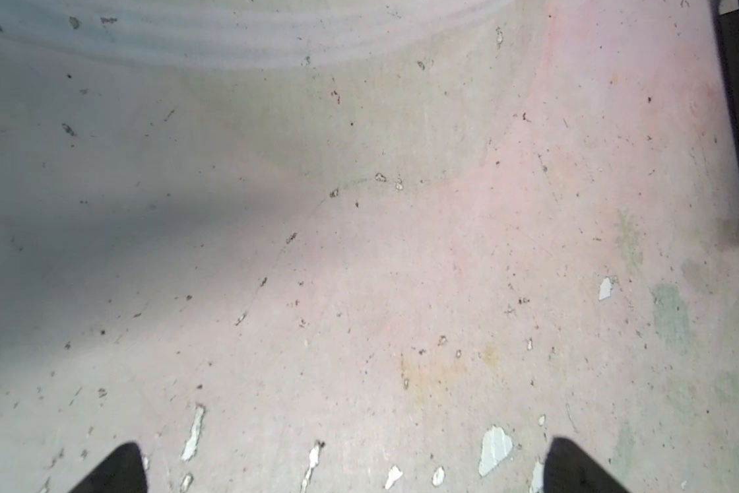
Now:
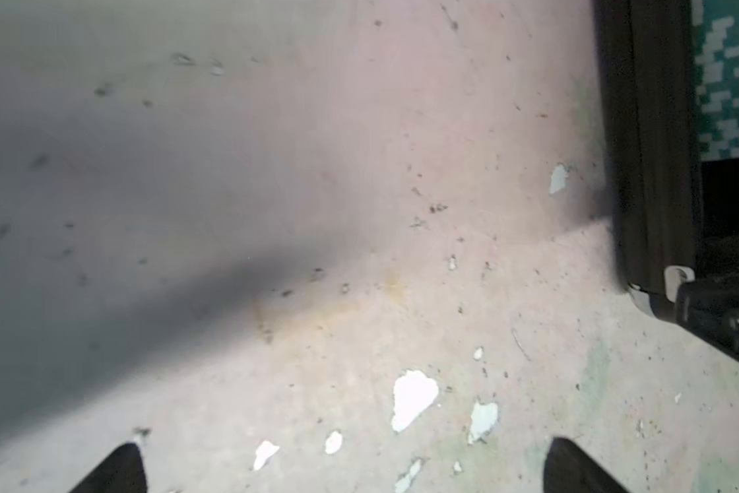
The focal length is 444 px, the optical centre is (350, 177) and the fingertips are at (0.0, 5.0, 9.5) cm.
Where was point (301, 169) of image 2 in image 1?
[440, 260]
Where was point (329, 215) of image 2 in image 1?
[454, 297]
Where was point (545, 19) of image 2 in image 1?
[603, 169]
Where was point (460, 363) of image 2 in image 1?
[529, 426]
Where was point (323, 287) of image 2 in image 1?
[445, 350]
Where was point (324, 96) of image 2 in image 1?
[460, 210]
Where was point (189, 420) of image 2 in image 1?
[349, 440]
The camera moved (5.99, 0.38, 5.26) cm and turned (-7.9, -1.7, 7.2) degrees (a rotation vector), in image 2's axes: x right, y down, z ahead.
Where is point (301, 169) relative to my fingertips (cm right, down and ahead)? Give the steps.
Match in image 1: (440, 260)
Lens distortion: small
With the camera's turn undone = (440, 260) rotated by (7.9, 1.7, -7.2) degrees = (458, 186)
Shift in x = 458 − 301 = 157 px
Pixels from centre = 458 − 350 = 108 px
Depth = (focal length × move right − pixels from centre × move ahead) / shift = (444 × 5.99 − 108 × 5.26) / 157 = (2659.56 − 568.08) / 157 = 2091.48 / 157 = 13.3 cm
Right of the camera = (x − centre x) × depth / focal length = (301 − 350) × 13.3 / 444 = -1.5 cm
Down from the camera = (y − centre y) × depth / focal length = (169 − 177) × 13.3 / 444 = -0.2 cm
Offset = (right, down, depth) − fingertips = (-1.5, -0.2, 13.3) − (0.0, 5.0, 9.5) = (-1.5, -5.2, 3.8) cm
Would the fingertips close on that exact spot? no
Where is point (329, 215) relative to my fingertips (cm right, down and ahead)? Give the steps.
Match in image 1: (454, 297)
Lens distortion: small
With the camera's turn undone = (454, 297) rotated by (7.9, 1.7, -7.2) degrees = (475, 220)
Shift in x = 475 − 329 = 146 px
Pixels from centre = 475 − 350 = 125 px
Depth = (focal length × move right − pixels from centre × move ahead) / shift = (444 × 5.99 − 125 × 5.26) / 146 = (2659.56 − 657.5) / 146 = 2002.06 / 146 = 13.7 cm
Right of the camera = (x − centre x) × depth / focal length = (329 − 350) × 13.7 / 444 = -0.6 cm
Down from the camera = (y − centre y) × depth / focal length = (215 − 177) × 13.7 / 444 = 1.2 cm
Offset = (right, down, depth) − fingertips = (-0.6, 1.2, 13.7) − (0.0, 5.0, 9.5) = (-0.6, -3.8, 4.2) cm
Would the fingertips close on that exact spot? no
